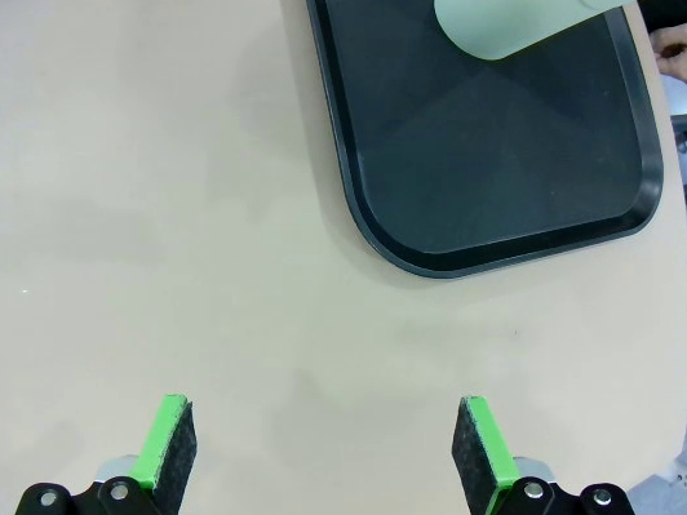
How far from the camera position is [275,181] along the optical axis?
0.854 ft

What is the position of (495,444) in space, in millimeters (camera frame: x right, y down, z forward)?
(37, 44, 102)

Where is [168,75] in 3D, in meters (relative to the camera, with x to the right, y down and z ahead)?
(-0.100, -0.107, 0.244)

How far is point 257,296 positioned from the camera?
0.854 feet

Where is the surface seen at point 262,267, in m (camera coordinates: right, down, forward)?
(-0.045, 0.006, 0.260)

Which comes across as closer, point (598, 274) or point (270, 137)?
point (270, 137)

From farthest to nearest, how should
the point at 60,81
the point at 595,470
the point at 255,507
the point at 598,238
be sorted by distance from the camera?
the point at 595,470 → the point at 598,238 → the point at 255,507 → the point at 60,81

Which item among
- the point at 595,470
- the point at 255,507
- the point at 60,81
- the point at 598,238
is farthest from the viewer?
the point at 595,470

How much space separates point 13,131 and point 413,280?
26.3 centimetres

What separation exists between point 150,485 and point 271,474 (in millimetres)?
196

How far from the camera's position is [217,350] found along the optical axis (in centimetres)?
25.6

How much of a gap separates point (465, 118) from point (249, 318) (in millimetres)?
180

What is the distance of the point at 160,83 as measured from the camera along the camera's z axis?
243mm

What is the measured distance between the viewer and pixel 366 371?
276 millimetres

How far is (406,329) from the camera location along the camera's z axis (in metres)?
0.281

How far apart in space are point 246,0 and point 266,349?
0.693ft

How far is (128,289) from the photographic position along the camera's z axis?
244 millimetres

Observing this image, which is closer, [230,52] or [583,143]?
[230,52]

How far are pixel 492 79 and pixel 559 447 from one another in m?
0.273

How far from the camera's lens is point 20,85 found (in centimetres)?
22.3

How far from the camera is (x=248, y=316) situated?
10.22 inches

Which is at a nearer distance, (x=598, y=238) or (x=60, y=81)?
(x=60, y=81)

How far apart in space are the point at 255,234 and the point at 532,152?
7.45 inches
